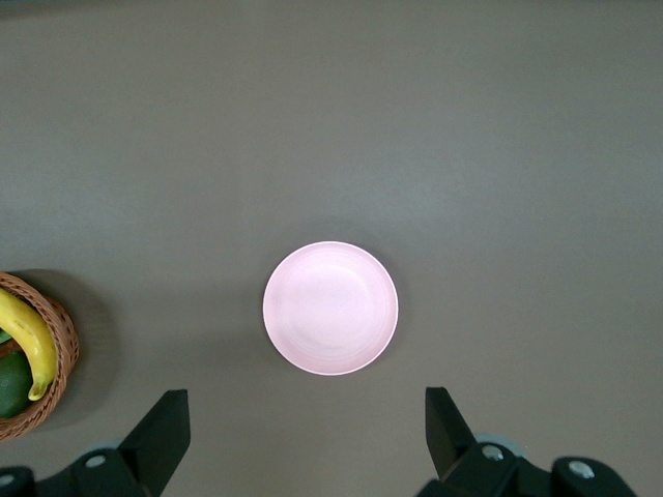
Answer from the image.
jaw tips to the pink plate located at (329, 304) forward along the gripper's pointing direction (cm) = 42.7
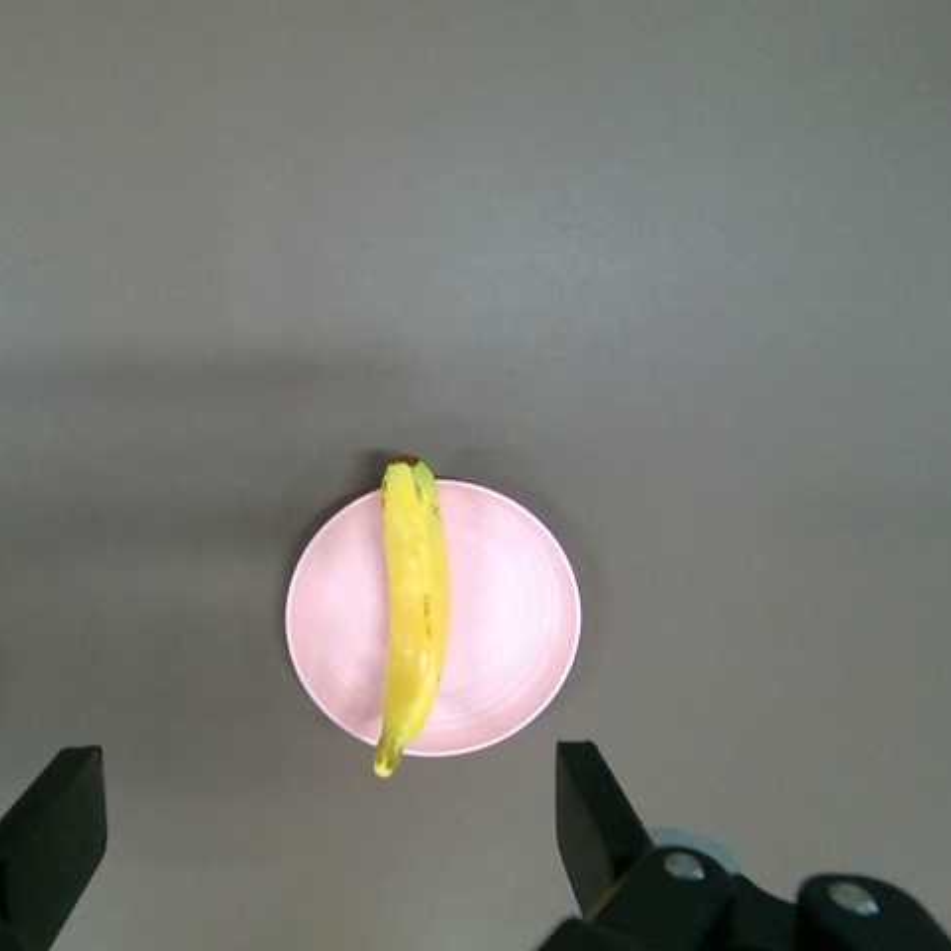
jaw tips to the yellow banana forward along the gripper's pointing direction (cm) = 31.4
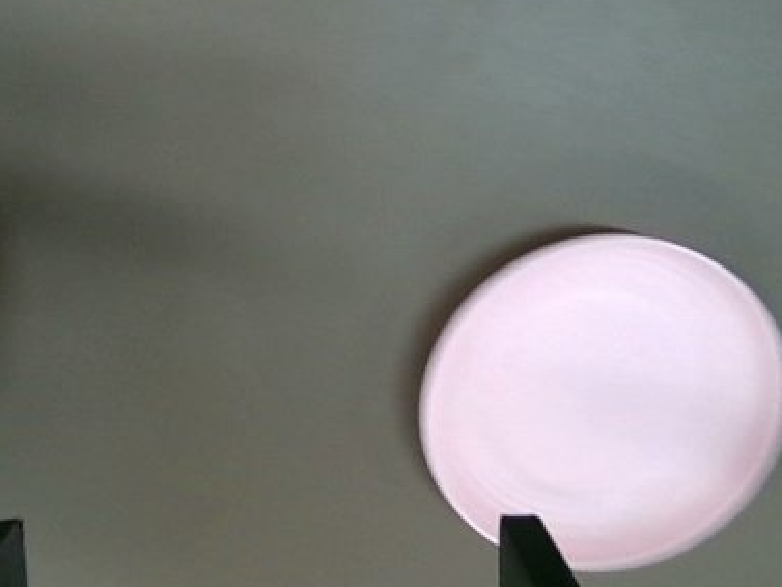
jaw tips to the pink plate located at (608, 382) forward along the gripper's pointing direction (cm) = 27.5
